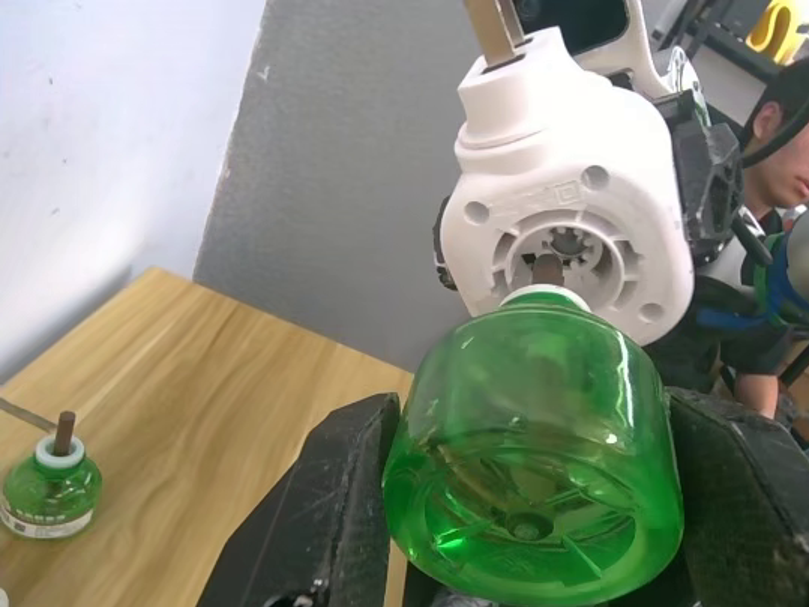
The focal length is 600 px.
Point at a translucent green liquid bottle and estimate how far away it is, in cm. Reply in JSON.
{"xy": [532, 492], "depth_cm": 8.2}
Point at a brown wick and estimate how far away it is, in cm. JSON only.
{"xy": [65, 427], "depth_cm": 30.7}
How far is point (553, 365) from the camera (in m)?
0.09
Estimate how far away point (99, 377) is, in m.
0.41
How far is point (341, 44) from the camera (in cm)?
63.0
